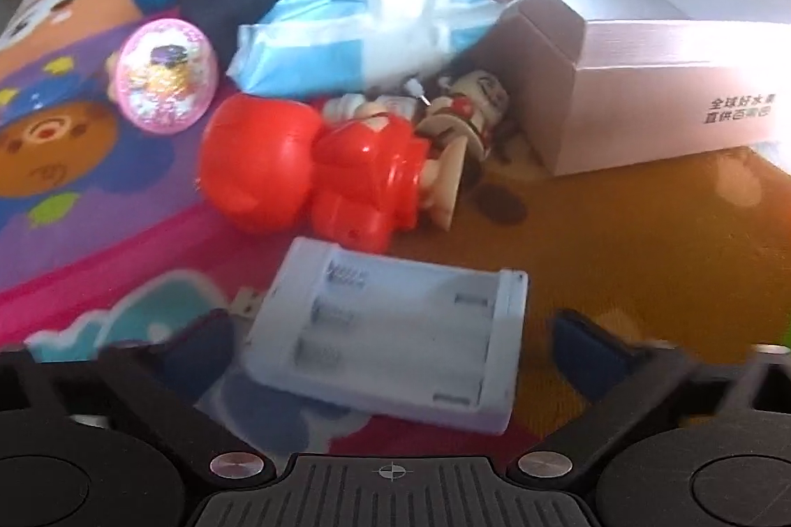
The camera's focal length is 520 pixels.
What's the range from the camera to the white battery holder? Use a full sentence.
From where the picture was taken, the white battery holder is about 13.7 cm away.
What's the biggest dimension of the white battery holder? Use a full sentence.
The actual length of the white battery holder is close to 7.3 cm.
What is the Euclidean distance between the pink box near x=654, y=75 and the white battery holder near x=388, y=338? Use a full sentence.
The white battery holder lies at a distance from the pink box of about 13.6 cm.
